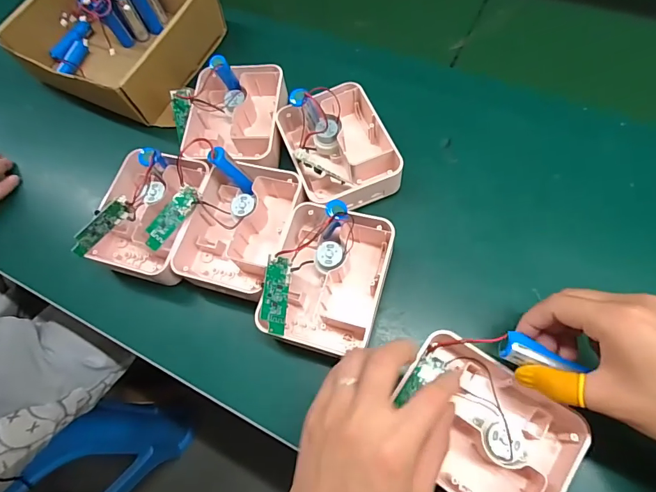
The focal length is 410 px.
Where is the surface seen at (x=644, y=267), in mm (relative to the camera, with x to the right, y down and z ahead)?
(292, 19, 382)

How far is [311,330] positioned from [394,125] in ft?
0.781

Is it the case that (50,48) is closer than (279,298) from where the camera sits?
No

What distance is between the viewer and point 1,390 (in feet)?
1.737

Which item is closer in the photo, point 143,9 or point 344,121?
point 344,121

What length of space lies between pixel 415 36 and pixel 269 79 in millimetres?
205

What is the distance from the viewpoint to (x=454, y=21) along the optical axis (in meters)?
0.535

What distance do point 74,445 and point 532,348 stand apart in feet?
2.512

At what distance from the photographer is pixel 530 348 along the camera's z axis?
296 millimetres

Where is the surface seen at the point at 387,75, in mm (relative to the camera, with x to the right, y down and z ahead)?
(71, -203, 486)

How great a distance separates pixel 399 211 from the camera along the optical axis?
0.424m

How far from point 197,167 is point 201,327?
0.165m

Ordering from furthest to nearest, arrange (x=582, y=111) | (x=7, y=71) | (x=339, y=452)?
(x=7, y=71) > (x=582, y=111) > (x=339, y=452)

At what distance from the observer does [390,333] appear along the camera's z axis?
38.1 centimetres

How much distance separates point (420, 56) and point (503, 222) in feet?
0.781

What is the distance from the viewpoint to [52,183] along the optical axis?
0.857 metres

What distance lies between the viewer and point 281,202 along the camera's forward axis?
1.429 ft

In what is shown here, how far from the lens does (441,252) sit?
40.8 centimetres

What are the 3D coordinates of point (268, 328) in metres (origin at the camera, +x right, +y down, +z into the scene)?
(-0.049, 0.068, 0.343)

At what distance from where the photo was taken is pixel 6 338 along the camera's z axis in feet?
1.818

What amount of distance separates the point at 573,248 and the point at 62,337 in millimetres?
618

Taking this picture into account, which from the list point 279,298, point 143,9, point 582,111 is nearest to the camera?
point 279,298

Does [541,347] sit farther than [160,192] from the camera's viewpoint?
No
